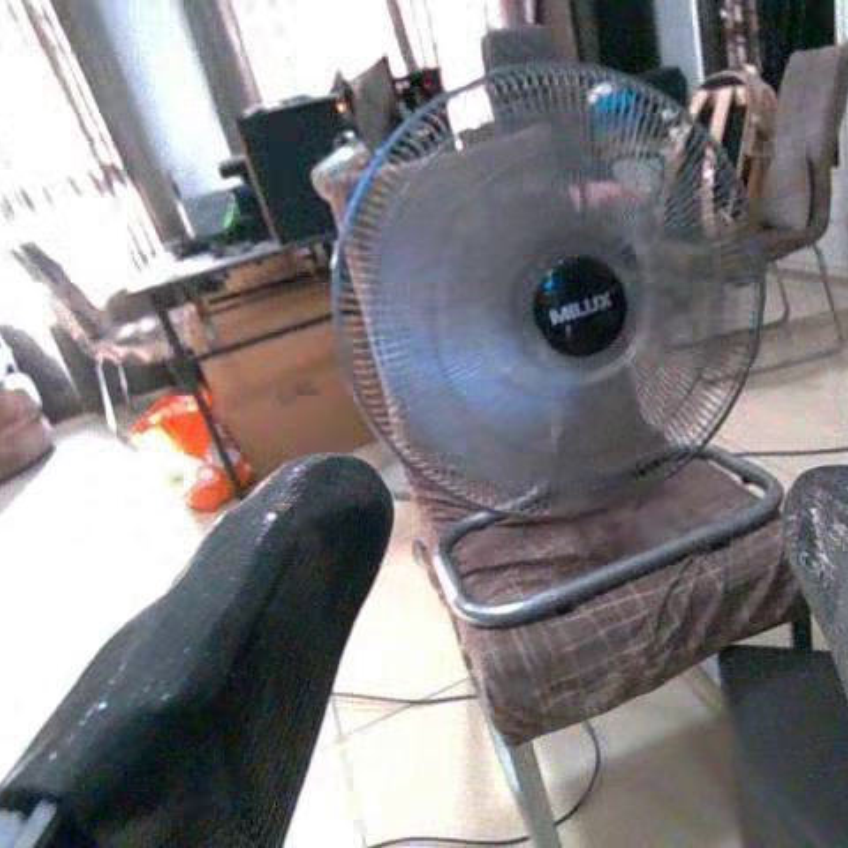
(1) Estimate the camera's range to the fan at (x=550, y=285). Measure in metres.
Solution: The fan at (x=550, y=285) sits about 0.688 metres away.
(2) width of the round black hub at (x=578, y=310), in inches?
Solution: 3.6 inches, roughly.
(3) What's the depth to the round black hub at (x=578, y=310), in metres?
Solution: Roughly 0.691 metres from the viewpoint.
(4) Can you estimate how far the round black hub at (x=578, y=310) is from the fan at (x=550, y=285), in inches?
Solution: The distance is about 1.4 inches.
